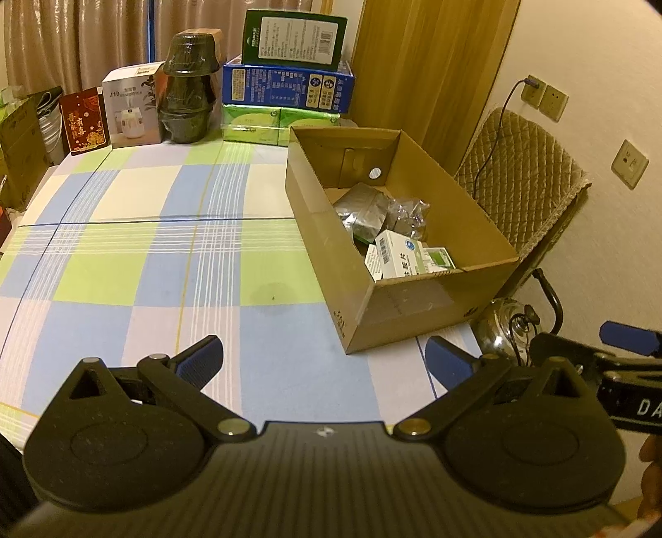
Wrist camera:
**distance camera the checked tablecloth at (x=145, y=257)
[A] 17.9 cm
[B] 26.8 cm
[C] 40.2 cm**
[C] 40.2 cm

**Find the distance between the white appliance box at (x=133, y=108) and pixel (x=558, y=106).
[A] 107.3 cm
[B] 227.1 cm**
[A] 107.3 cm

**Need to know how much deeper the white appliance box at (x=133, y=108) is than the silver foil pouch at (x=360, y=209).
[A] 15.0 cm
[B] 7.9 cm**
[B] 7.9 cm

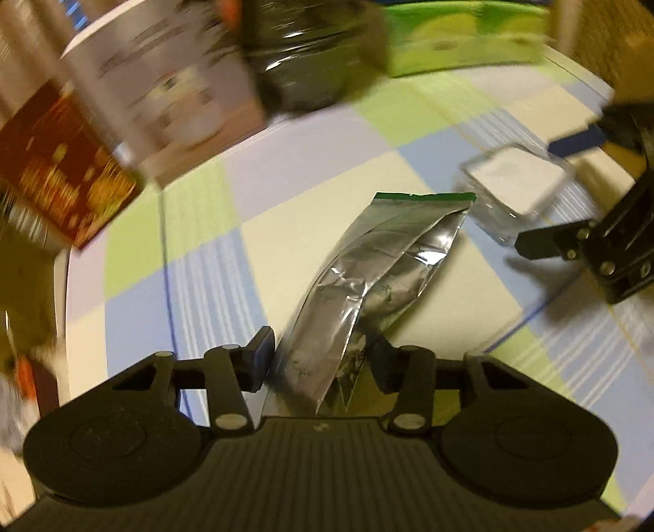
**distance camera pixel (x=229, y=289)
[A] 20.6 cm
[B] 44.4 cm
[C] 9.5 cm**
[A] 20.6 cm

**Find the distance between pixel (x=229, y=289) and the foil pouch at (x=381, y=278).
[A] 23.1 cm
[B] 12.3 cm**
[B] 12.3 cm

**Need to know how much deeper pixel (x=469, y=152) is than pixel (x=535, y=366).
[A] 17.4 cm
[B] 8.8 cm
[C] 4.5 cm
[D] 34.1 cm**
[B] 8.8 cm

